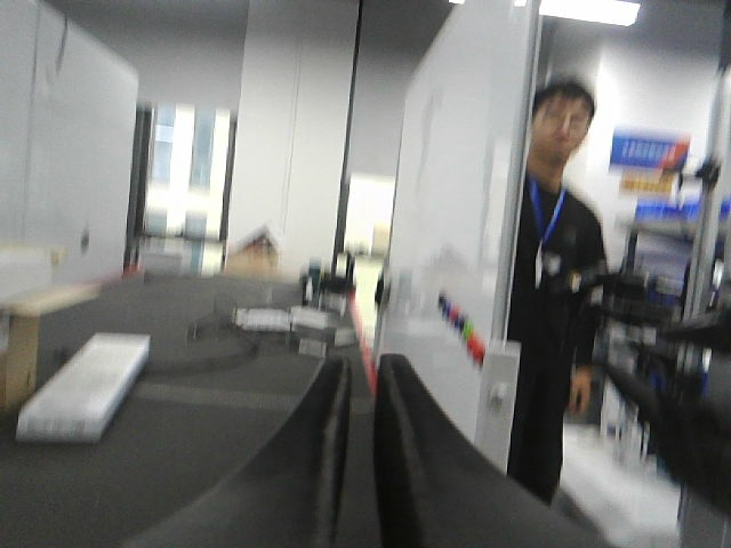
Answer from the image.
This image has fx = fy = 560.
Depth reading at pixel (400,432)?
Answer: 9.0 centimetres.
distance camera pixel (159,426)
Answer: Somewhere near 114.8 centimetres.
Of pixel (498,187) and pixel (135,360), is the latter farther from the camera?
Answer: yes
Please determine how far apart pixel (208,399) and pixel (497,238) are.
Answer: About 84.8 centimetres apart.
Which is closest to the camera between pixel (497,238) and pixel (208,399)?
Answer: It's pixel (497,238).
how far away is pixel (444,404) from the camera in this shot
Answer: The depth is 89.8 centimetres.
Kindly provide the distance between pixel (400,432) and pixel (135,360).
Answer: 144.7 centimetres or so.
